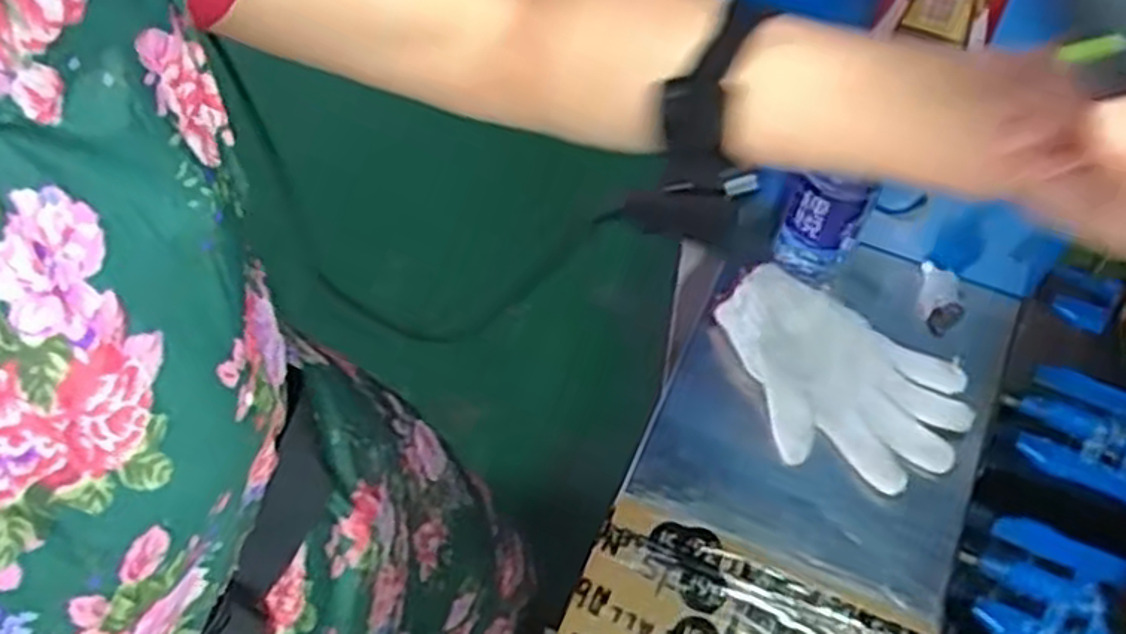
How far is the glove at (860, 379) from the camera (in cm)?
73.8
